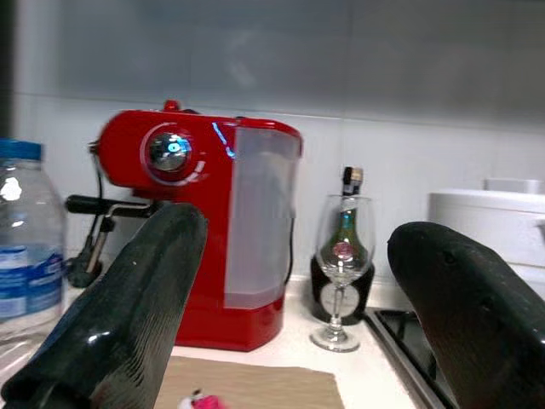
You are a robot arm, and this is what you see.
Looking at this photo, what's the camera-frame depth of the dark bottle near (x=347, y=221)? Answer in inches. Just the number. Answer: 18.2
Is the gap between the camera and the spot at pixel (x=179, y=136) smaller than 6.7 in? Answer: no
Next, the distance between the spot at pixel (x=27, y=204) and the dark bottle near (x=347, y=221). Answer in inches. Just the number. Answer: 14.0
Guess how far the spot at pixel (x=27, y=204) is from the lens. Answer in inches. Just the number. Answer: 8.6
